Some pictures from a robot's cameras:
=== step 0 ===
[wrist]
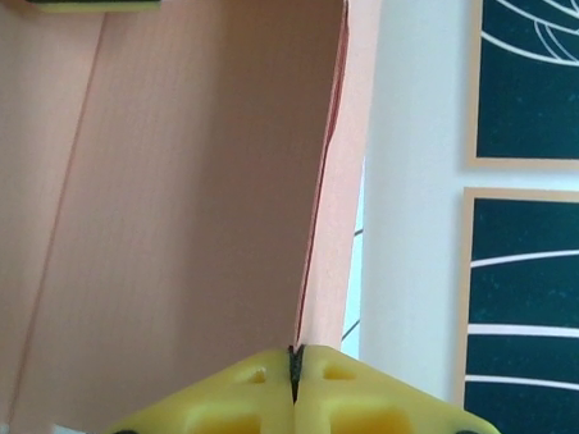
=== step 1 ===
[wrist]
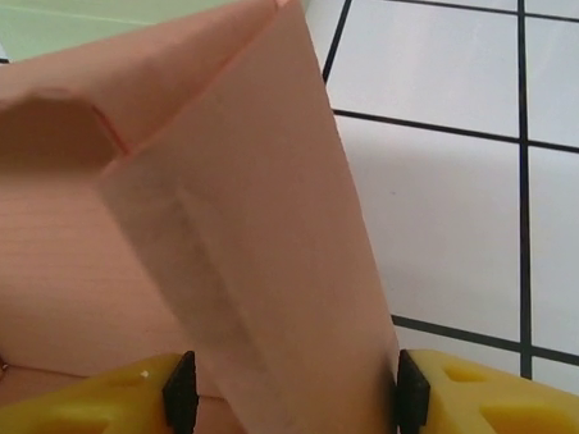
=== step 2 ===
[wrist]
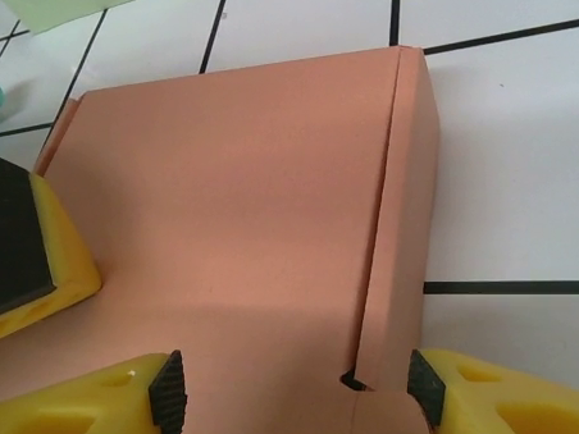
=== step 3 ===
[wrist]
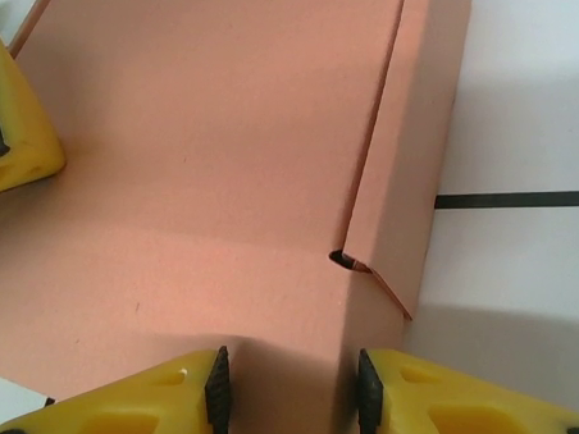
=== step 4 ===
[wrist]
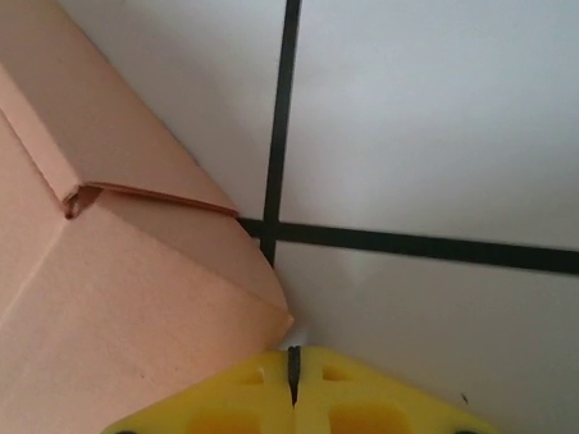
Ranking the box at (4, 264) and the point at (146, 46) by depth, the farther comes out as the point at (146, 46).
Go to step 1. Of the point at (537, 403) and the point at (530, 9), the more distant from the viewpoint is the point at (530, 9).
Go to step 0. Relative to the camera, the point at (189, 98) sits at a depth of seventeen centimetres.
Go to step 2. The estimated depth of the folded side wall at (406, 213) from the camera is fourteen centimetres.
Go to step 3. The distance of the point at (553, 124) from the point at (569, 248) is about three centimetres.
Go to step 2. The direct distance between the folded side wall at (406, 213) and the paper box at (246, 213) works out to five centimetres.
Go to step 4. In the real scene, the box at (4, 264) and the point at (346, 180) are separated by six centimetres, point to point.
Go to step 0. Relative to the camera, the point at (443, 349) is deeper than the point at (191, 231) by forty centimetres.
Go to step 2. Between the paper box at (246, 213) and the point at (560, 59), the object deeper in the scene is the point at (560, 59).
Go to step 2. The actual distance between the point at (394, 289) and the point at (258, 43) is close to seventeen centimetres.
